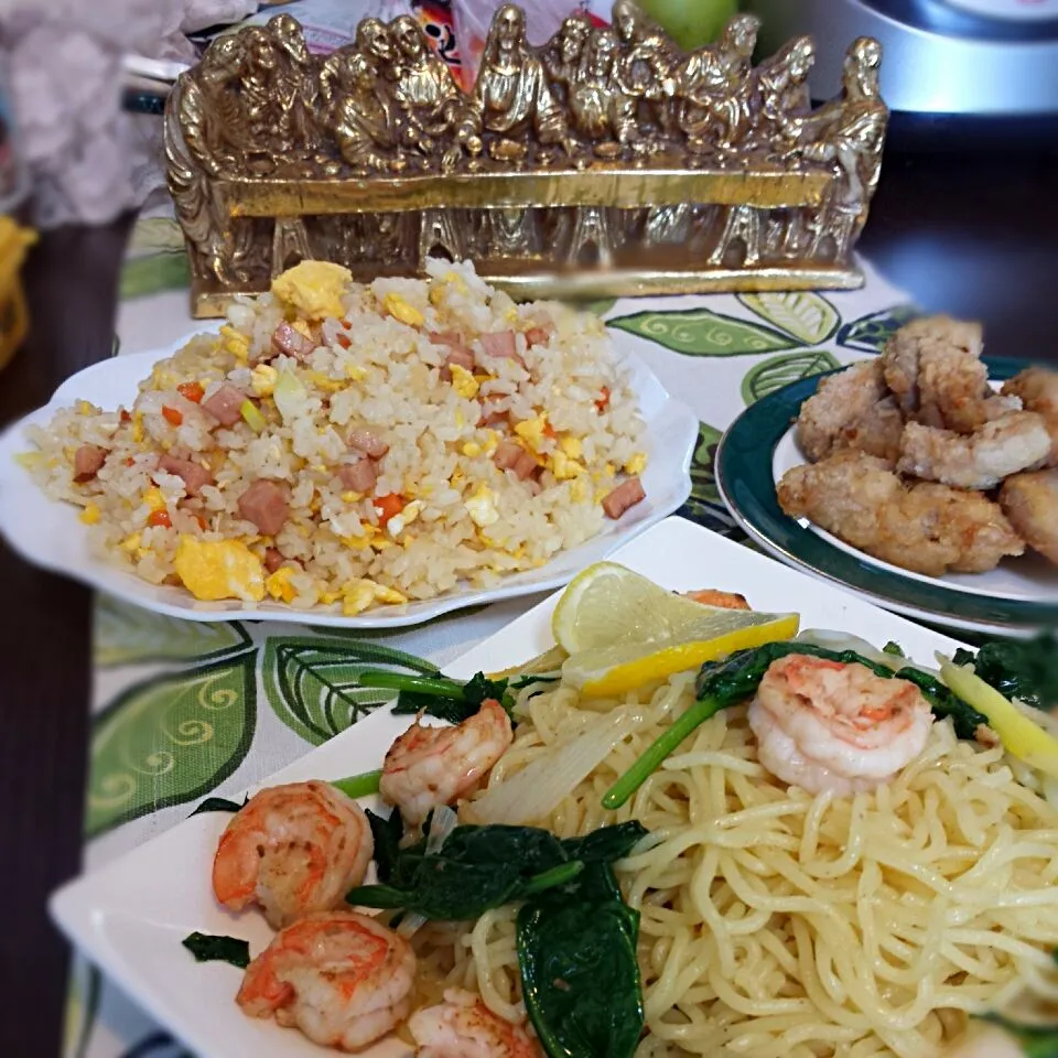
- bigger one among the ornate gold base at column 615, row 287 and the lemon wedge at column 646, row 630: The ornate gold base.
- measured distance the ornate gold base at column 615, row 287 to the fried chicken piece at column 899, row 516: 26.7 centimeters.
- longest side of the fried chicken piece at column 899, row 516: 8.2 centimeters.
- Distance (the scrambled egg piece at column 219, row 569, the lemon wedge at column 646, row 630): 14.4 centimeters.
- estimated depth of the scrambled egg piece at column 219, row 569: 49.1 centimeters.
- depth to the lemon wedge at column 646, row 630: 43.9 centimeters.
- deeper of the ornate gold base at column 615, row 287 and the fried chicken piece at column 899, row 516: The ornate gold base.
